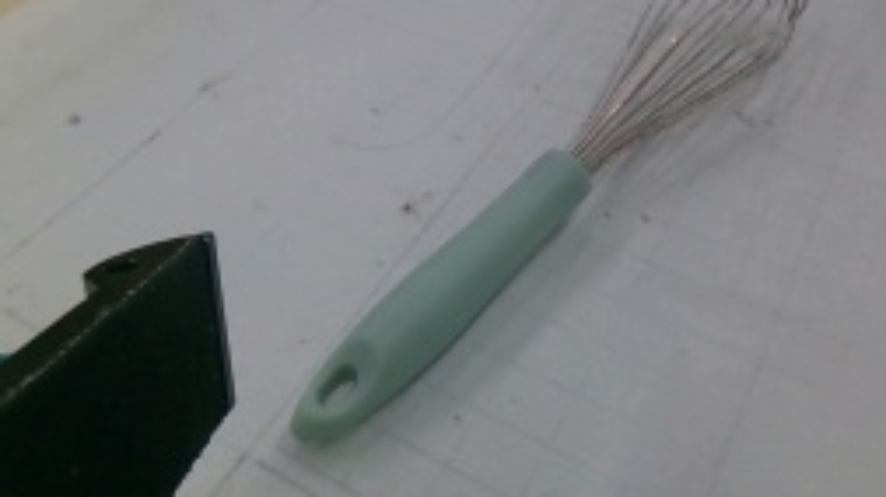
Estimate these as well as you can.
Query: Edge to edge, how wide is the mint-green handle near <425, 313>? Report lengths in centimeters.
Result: 2.3 centimeters.
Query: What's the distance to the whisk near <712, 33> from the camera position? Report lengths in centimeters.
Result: 36.3 centimeters.
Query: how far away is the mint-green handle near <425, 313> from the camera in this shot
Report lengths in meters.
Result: 0.237 meters.
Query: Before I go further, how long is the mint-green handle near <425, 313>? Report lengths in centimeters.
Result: 12.8 centimeters.
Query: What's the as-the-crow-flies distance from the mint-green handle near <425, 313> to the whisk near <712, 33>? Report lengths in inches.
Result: 8.4 inches.
